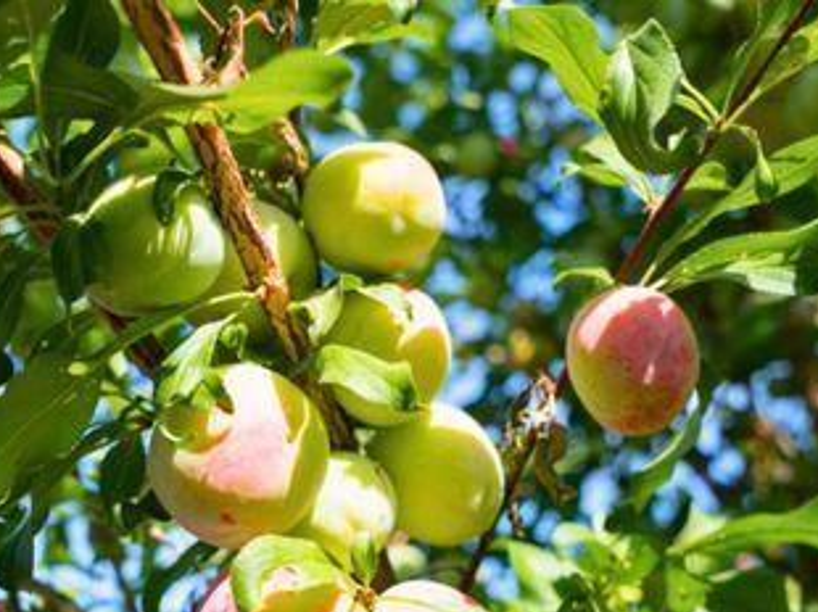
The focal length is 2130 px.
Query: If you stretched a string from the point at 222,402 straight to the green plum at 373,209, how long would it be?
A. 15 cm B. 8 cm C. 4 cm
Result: B. 8 cm
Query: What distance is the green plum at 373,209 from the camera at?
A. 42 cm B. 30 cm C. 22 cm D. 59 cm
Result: D. 59 cm
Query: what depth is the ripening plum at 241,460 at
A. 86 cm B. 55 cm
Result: B. 55 cm
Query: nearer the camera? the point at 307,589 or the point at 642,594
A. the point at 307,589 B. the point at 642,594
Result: A. the point at 307,589
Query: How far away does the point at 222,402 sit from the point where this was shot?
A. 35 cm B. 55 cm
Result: B. 55 cm
